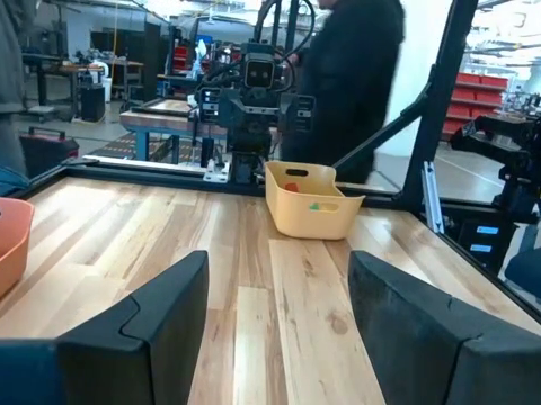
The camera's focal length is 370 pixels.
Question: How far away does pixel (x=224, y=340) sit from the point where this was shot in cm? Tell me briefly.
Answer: Roughly 34.2 cm from the viewpoint.

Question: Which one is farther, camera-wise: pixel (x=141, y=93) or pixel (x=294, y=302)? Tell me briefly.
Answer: Pixel (x=141, y=93) is more distant.

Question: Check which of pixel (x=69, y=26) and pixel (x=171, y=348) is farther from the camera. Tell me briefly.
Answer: Pixel (x=69, y=26), by depth.

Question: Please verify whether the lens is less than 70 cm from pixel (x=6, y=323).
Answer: yes

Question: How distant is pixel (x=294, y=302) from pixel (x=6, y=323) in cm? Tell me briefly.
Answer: I'd say 28.8 cm.

